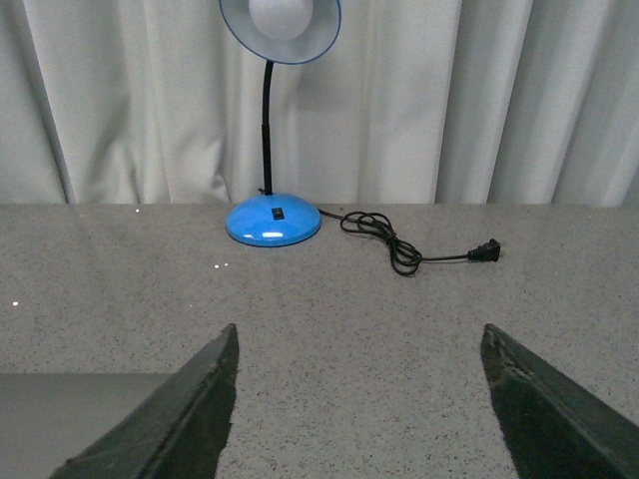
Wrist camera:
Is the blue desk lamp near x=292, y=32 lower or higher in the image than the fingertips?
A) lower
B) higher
B)
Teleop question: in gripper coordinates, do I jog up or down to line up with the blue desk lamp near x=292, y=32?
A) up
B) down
A)
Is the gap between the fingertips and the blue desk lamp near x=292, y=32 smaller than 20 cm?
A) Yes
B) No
B)
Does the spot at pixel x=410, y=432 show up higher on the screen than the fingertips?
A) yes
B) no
B)
